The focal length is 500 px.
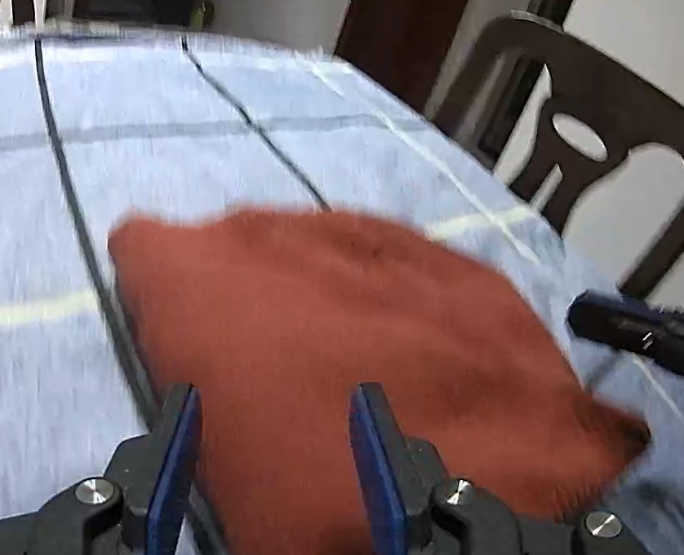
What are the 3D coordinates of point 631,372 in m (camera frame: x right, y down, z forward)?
(0.212, 0.068, 0.317)

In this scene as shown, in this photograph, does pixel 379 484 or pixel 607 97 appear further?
pixel 607 97

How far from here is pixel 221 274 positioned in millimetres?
199

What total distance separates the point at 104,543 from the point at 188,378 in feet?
0.326

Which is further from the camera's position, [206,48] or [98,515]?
[206,48]

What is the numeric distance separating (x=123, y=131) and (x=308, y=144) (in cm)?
14.9

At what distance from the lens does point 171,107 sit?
0.376 m

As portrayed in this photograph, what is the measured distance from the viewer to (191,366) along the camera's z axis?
16.6 centimetres

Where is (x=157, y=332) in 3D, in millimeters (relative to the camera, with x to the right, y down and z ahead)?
(-68, 21, 177)

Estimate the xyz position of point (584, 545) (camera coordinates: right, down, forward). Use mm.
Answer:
(42, 44, 68)

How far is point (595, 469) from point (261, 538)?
135 mm

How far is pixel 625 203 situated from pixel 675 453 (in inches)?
44.55

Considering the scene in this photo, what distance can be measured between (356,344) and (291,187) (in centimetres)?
17.9

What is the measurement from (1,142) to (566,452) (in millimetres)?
363

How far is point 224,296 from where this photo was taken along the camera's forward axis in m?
0.189

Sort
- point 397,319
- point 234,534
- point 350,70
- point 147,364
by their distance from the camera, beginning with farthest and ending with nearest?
point 350,70 → point 397,319 → point 147,364 → point 234,534

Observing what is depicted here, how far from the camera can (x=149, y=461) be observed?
0.280ft

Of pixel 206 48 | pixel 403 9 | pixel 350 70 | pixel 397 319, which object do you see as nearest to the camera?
pixel 397 319

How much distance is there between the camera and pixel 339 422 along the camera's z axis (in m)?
0.161

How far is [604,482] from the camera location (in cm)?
17.4

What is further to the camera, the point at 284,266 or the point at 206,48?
the point at 206,48

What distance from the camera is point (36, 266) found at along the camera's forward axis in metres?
0.207

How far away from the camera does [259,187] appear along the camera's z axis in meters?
0.328
